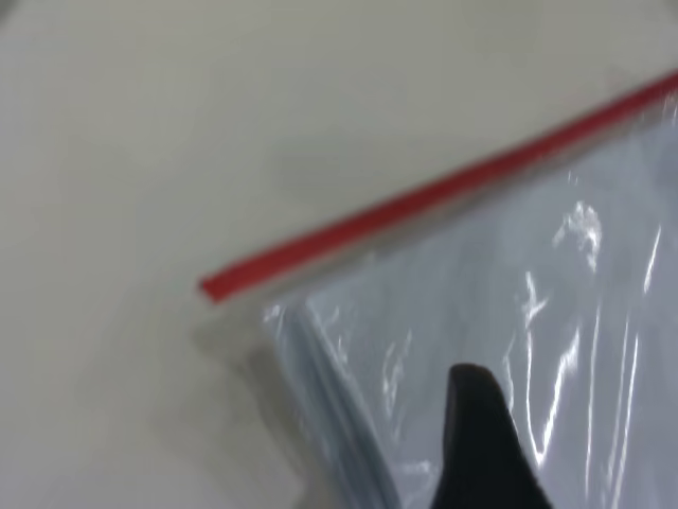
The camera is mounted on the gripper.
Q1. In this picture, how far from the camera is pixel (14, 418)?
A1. 7.4 in

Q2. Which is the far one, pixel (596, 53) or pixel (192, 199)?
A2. Pixel (596, 53)

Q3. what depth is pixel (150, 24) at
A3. 10.3 in

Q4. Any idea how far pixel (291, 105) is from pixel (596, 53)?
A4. 5.5 in

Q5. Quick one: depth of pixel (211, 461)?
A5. 7.5 in

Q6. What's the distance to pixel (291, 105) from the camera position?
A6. 10.0 in

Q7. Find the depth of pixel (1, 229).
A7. 8.4 in

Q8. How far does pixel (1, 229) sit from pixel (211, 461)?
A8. 4.1 in

